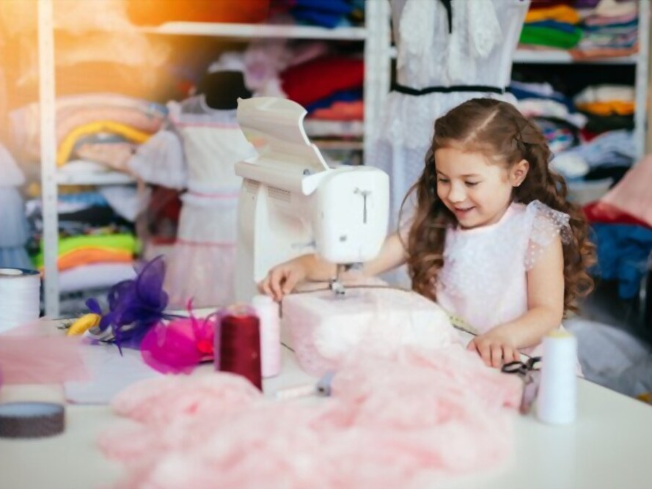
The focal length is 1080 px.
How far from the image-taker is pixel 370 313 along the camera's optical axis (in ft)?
5.66

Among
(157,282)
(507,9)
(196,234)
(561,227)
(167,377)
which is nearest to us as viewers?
(167,377)

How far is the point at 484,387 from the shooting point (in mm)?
1532

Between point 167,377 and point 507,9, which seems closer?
point 167,377

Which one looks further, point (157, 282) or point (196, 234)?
point (196, 234)

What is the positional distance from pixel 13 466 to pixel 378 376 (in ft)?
1.59

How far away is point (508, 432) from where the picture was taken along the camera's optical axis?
4.64ft

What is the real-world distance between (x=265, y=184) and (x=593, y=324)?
73.6 inches

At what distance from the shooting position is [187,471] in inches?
47.8

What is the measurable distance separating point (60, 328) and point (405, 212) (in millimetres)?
1326

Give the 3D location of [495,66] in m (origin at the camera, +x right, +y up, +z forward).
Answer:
(0.50, 0.53, 3.22)

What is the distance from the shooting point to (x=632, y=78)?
444 centimetres

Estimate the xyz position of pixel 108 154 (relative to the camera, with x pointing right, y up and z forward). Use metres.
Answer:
(-0.78, 0.32, 3.86)

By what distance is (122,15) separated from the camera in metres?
3.82

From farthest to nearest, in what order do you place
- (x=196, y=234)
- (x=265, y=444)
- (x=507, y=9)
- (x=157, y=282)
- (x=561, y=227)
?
(x=196, y=234) → (x=507, y=9) → (x=561, y=227) → (x=157, y=282) → (x=265, y=444)

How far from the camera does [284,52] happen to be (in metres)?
4.04

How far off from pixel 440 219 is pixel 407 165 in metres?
0.87

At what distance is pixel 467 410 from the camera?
1376 mm

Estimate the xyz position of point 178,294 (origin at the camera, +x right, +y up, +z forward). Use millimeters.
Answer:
(-516, -175, 3782)

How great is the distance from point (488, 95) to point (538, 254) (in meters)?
0.99

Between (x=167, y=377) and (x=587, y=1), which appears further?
(x=587, y=1)

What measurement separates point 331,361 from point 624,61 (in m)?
2.97

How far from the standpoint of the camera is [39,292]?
204 cm
